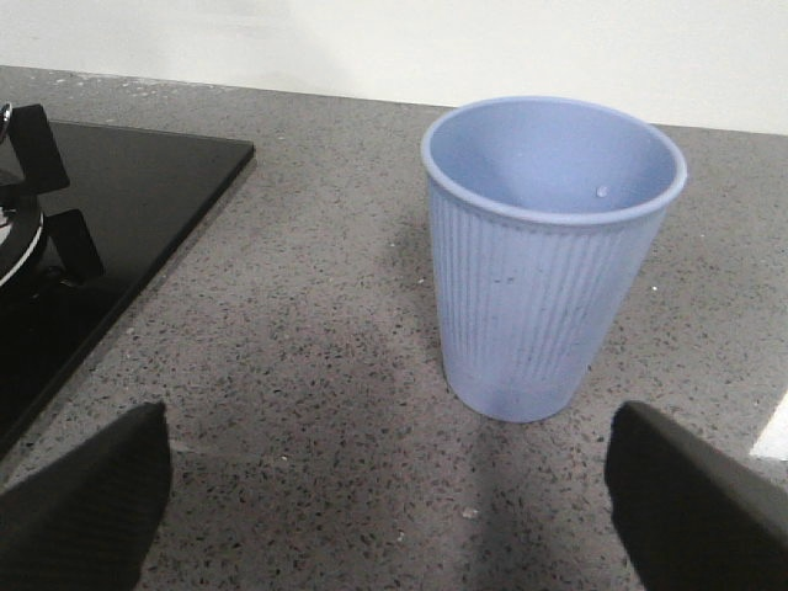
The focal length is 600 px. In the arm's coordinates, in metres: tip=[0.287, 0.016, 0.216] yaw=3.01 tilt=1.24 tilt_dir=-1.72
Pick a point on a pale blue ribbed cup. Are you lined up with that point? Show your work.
Pale blue ribbed cup: at (550, 190)
Going straight down, the gripper lands: below the picture
Offset right in the picture ≈ 0.060 m
Offset up in the picture ≈ 0.135 m
Picture right, in the arm's axes = (cos(yaw), sin(yaw)) = (cos(3.01), sin(3.01)) = (-0.991, 0.131)
Picture up, in the arm's axes = (-sin(yaw), cos(yaw)) = (-0.131, -0.991)
Move = offset right * picture right + offset up * picture up = 0.060 * (-0.991, 0.131) + 0.135 * (-0.131, -0.991) = (-0.077, -0.126) m
Target = tip + move = (0.287, 0.016) + (-0.077, -0.126) = (0.210, -0.110) m
Length of the move = sqrt((-0.077)^2 + (-0.126)^2) = 0.148 m
Lined up (within 0.02 m)? 0.148 >= 0.02, so no
